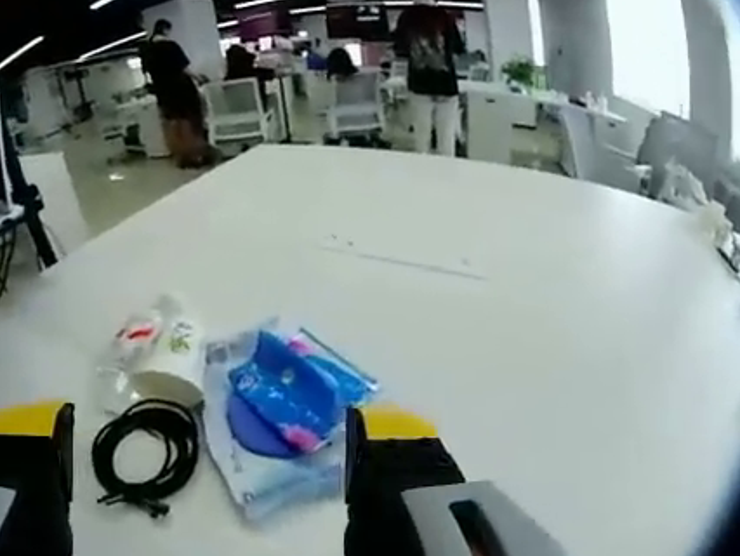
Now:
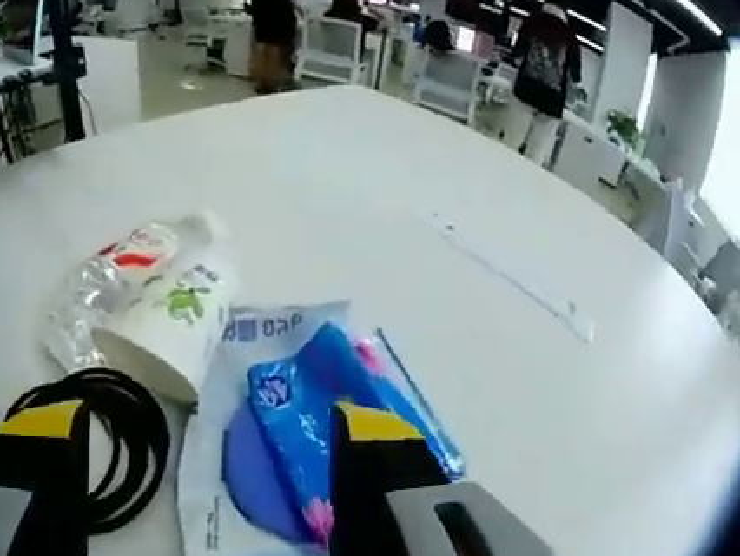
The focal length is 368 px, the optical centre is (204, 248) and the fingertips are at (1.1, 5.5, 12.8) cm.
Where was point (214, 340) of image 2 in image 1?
[202, 363]
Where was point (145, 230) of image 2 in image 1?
[136, 315]
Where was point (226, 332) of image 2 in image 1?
[208, 358]
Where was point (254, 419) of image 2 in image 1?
[240, 398]
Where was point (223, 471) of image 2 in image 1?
[232, 432]
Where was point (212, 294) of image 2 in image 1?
[193, 337]
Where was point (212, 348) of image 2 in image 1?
[202, 368]
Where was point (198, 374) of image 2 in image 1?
[199, 383]
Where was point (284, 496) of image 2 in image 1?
[272, 433]
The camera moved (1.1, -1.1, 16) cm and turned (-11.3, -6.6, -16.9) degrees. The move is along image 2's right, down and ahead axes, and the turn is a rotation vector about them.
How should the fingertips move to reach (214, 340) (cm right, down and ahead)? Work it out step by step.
Match in image 1: (202, 363)
Lens distortion: small
Corrected for the turn = (202, 363) rotated by (11.3, 6.6, 16.9) degrees = (222, 289)
Disparity in y = 289 - 340 = -51 px
Pixels from centre = 289 - 248 = 41 px
Depth = (focal length × move down - pixels from centre × move ahead) / disparity = (368 × (-1.1) - 41 × 16) / (-51) = (-404.8 - 656) / (-51) = -1060.8 / (-51) = 20.8 cm
Right of the camera = (x - centre x) × depth / focal length = (214 - 204) × 20.8 / 368 = 0.6 cm
Down from the camera = (y - centre y) × depth / focal length = (340 - 248) × 20.8 / 368 = 5.2 cm
Offset = (right, down, depth) - fingertips = (0.6, 5.2, 20.8) - (1.1, 5.5, 12.8) = (-0.5, -0.3, 8.0) cm
Between the fingers? no
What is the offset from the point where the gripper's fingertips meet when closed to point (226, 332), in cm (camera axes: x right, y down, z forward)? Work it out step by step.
Match in image 1: (208, 358)
Lens distortion: too large to triangulate
Estimated depth ≈ 25.8 cm
Right of the camera = (x - centre x) × depth / focal length = (226 - 204) × 25.8 / 368 = 1.5 cm
Down from the camera = (y - centre y) × depth / focal length = (332 - 248) × 25.8 / 368 = 5.9 cm
Offset = (right, down, depth) - fingertips = (1.5, 5.9, 25.8) - (1.1, 5.5, 12.8) = (0.4, 0.4, 13.0) cm
Between the fingers? no
